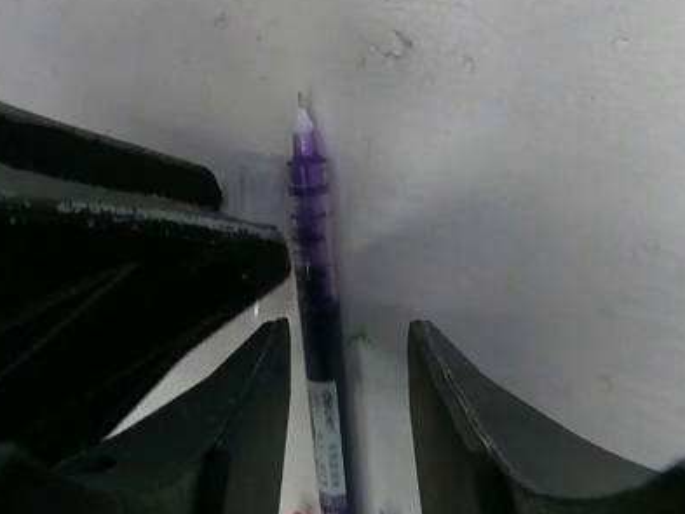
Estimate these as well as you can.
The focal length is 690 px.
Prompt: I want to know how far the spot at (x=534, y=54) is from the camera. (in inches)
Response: 5.1 inches

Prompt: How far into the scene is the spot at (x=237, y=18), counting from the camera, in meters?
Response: 0.151 meters

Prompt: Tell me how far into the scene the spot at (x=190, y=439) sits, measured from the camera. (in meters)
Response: 0.085 meters

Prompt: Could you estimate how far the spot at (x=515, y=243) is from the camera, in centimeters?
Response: 14.1 centimeters

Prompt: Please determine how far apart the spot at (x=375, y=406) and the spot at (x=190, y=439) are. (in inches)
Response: 3.4 inches

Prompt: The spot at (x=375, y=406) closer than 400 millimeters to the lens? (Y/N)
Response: Y

